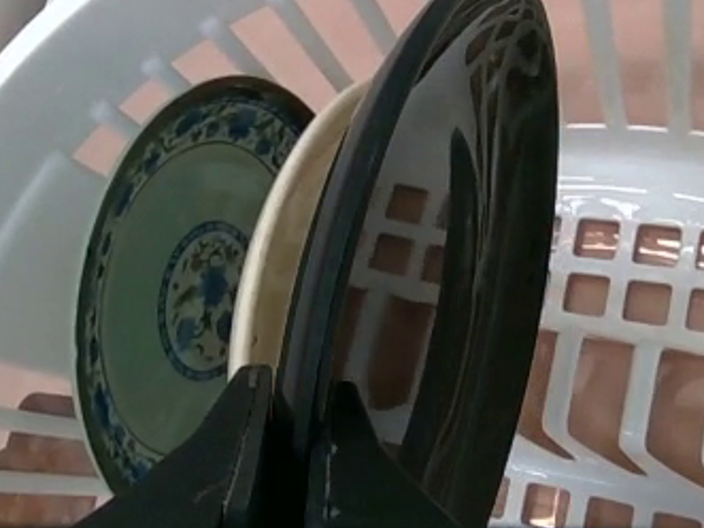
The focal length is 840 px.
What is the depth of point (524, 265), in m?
0.22
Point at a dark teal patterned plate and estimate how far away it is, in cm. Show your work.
Location: (175, 294)
Endpoints: (102, 478), (232, 77)
Size in pixels = √((232 - 102)² + (478 - 77)²) = 422 px
Actual size ≈ 12.3 cm
Distance = focal length × actual size / size in pixels = 840 × 12.3 / 422 = 24.5 cm
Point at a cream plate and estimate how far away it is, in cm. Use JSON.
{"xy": [286, 218], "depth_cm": 19.7}
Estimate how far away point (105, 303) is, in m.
0.23
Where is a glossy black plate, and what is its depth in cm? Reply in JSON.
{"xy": [451, 207], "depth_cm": 18.6}
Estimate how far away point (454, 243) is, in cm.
18.9
